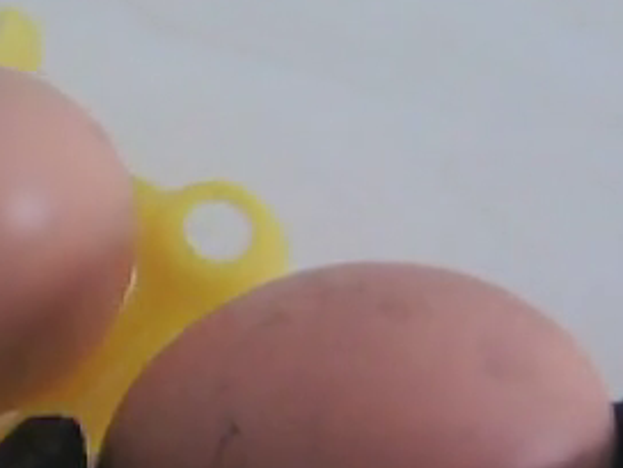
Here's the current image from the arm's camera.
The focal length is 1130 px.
Is pixel 580,464 nearer to the point the photo was taken from than pixel 262,209? Answer: yes
Is pixel 163,157 nearer to the point the photo was taken from than the held egg located at 356,464? Answer: no
At what distance from the camera does pixel 509,120 appear? Answer in centimeters. Number only. Answer: 22.6
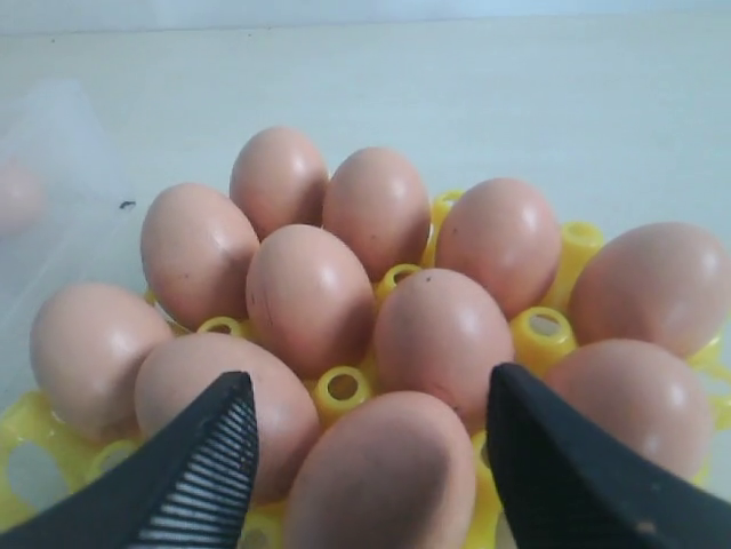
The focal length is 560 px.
Is pixel 669,134 nearer to the point the photo was taken from than pixel 182,405? Answer: no
Is pixel 671,430 nearer to the point the photo was taken from than pixel 716,225? Answer: yes
At what distance from the camera does the brown egg located at 384,487 appear? Answer in centimeters. Number only. Answer: 12.6
